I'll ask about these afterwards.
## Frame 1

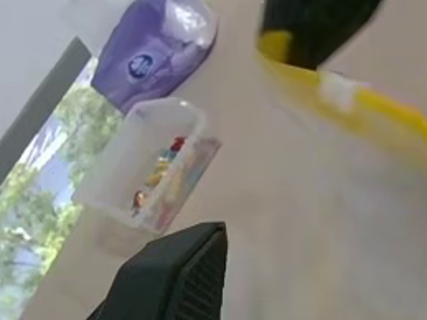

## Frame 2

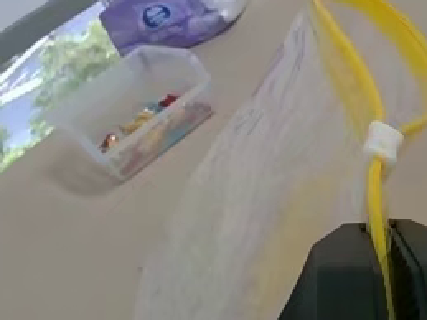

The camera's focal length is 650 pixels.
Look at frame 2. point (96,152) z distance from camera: 40 centimeters.
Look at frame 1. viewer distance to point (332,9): 18 centimeters.
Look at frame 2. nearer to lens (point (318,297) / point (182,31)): Point (318,297).
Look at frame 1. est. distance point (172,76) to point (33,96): 35 centimeters.
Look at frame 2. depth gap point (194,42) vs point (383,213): 45 centimeters.
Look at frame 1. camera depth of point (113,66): 53 centimeters.
